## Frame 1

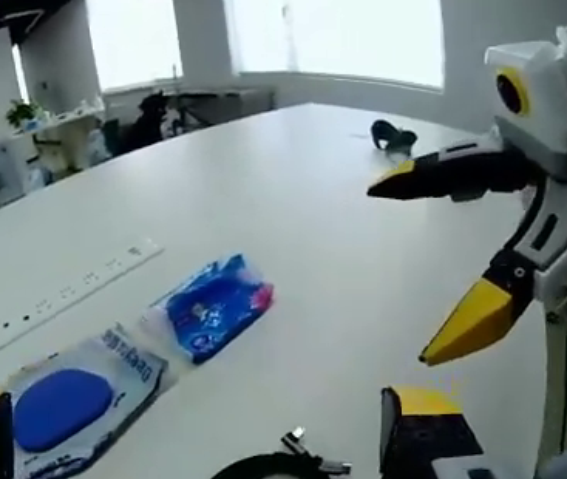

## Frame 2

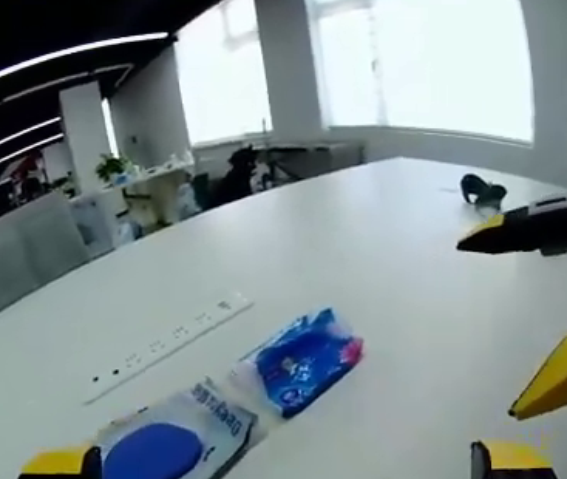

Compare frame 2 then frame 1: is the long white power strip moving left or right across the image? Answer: left
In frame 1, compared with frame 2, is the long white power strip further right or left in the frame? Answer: left
